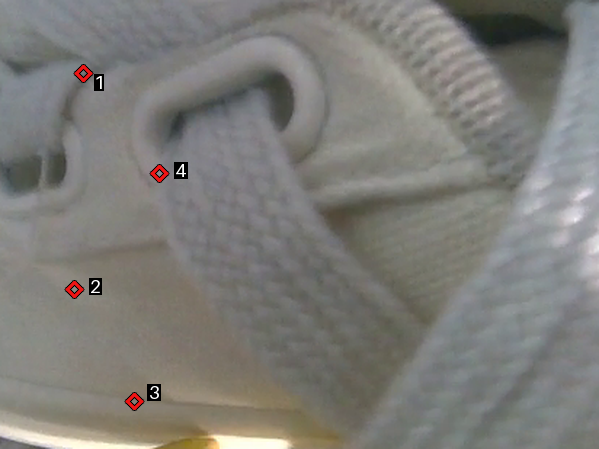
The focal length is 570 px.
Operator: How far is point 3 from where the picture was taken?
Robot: ~81 millimeters
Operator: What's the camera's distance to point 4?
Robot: ~69 millimeters
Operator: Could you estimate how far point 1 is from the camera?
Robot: ~76 millimeters
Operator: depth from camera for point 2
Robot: ~78 millimeters
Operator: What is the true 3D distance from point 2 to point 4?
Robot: ~22 millimeters
